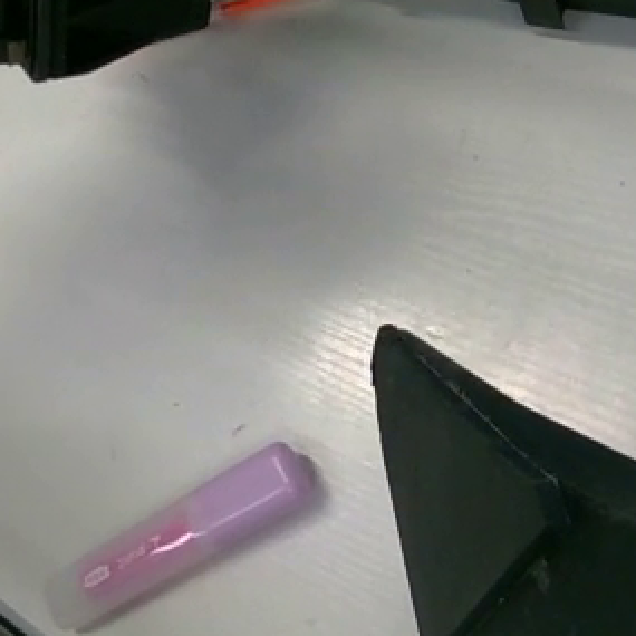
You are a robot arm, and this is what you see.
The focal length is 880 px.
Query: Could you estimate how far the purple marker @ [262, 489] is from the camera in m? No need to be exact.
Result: 0.30
